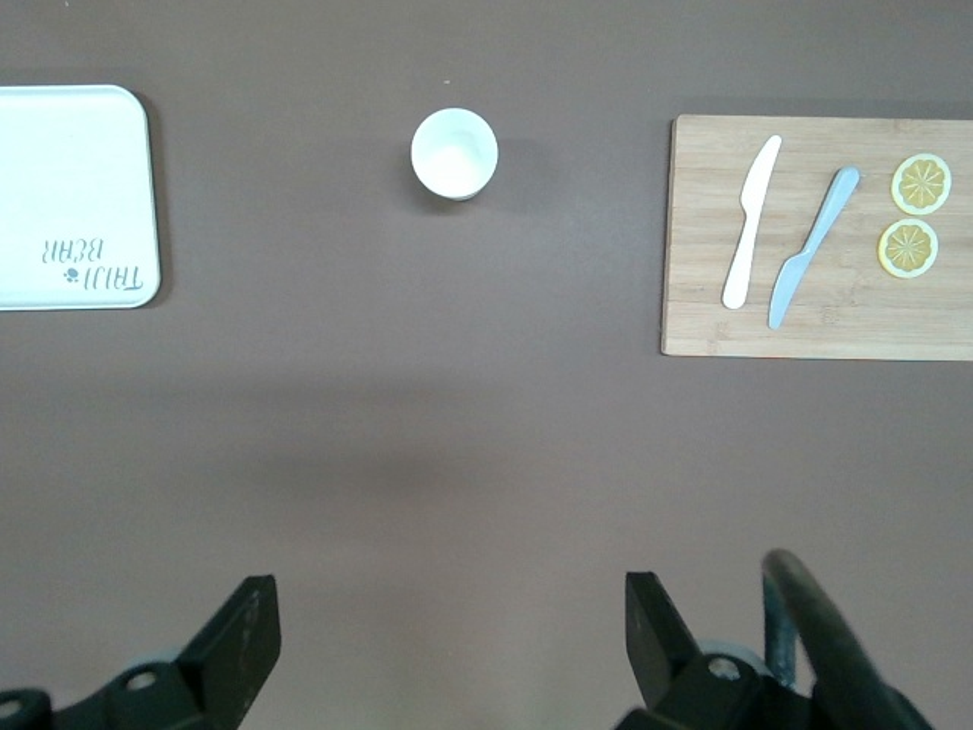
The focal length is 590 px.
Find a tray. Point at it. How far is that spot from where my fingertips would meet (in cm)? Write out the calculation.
Where the fingertips would meet: pixel (451, 581), depth ~ 16.4 cm
Tray: pixel (63, 168), depth ~ 59.8 cm
Forward = object depth - fingertip depth = 59.8 - 16.4 = 43.4 cm
Right of the fingertips ~ -42.8 cm
Down from the fingertips ~ -26.4 cm
Total distance = sqrt(forward**2 + right**2 + down**2) = sqrt(43.4**2 + (-42.8)**2 + (-26.4)**2) = 66.4 cm
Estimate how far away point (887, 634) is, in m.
0.649
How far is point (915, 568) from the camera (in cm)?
63.9
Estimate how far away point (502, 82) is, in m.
0.585
